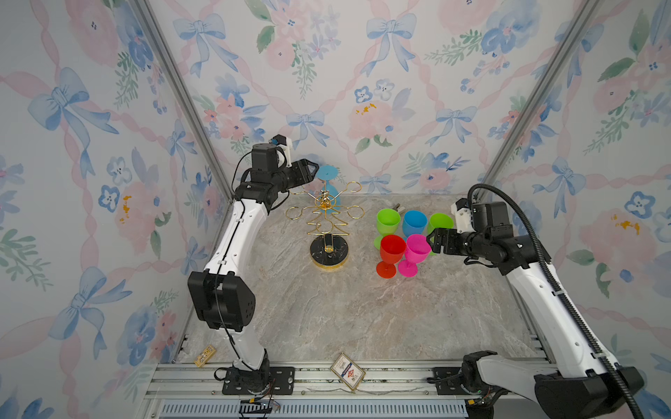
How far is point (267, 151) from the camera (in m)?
0.60
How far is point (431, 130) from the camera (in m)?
1.02
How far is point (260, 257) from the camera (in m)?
1.03
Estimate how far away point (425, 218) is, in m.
0.94
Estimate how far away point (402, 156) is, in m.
1.11
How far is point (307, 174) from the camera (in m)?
0.73
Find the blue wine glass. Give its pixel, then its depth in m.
(414, 222), 0.930 m
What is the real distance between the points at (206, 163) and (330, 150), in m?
0.51
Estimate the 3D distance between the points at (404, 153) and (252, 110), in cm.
62.1
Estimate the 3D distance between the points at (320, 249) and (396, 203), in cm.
42.1
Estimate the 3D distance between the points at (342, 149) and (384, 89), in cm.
27.6
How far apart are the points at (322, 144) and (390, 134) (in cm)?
27.5
